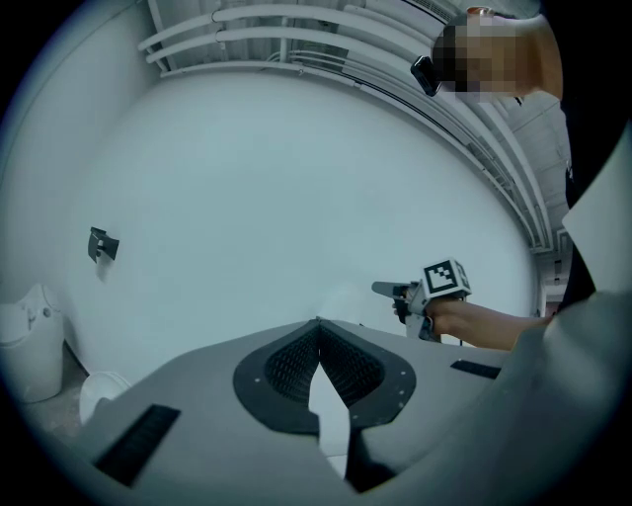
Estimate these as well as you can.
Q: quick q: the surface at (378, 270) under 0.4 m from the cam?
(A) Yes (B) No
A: B
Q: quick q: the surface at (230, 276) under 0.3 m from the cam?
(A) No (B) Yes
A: A
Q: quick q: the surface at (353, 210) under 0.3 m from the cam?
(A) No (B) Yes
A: A
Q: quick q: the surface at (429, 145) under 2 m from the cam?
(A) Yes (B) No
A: A
